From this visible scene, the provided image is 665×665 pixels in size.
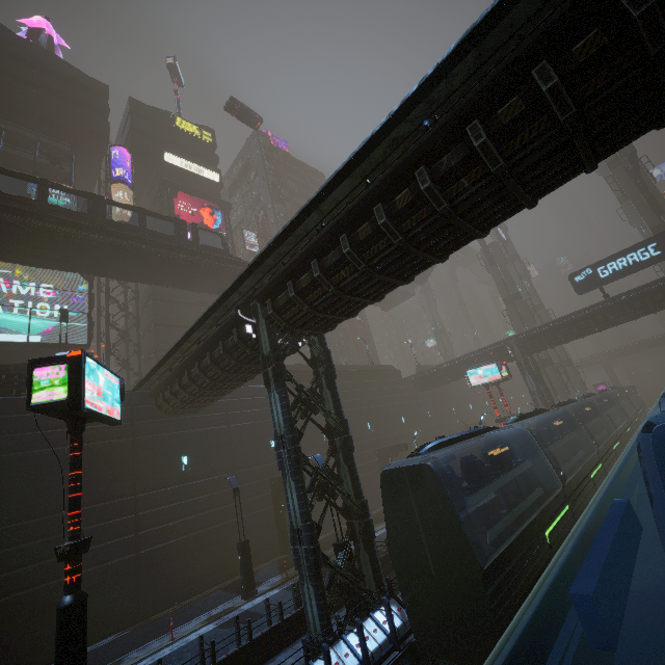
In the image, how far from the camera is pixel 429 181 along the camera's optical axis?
7586 mm

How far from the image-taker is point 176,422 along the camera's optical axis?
21.6m

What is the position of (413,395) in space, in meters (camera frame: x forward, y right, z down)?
(40.88, 9.90, 7.73)

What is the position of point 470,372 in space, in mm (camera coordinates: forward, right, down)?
(27516, 11393, 3310)

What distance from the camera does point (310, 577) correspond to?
1020cm

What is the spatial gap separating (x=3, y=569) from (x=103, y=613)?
4871mm

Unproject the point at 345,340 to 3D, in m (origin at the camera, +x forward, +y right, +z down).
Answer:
(54.66, 2.14, 1.28)

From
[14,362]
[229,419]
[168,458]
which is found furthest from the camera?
[14,362]

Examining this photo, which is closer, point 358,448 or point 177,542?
point 177,542

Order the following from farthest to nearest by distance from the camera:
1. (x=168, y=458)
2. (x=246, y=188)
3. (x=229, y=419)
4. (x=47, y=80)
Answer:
(x=246, y=188)
(x=47, y=80)
(x=229, y=419)
(x=168, y=458)

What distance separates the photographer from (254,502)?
899 inches

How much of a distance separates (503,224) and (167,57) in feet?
198

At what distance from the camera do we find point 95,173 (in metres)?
43.5

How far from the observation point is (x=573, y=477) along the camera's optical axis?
14891mm

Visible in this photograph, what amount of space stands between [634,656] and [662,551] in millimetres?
7145

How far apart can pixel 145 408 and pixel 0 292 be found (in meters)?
18.0

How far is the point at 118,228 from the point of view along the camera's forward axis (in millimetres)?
25047

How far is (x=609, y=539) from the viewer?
239 centimetres

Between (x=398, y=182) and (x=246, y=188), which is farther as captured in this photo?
(x=246, y=188)

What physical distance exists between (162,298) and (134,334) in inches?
242

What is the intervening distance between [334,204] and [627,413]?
4019 centimetres

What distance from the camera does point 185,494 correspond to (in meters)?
20.3

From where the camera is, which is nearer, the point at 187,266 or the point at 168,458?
the point at 168,458
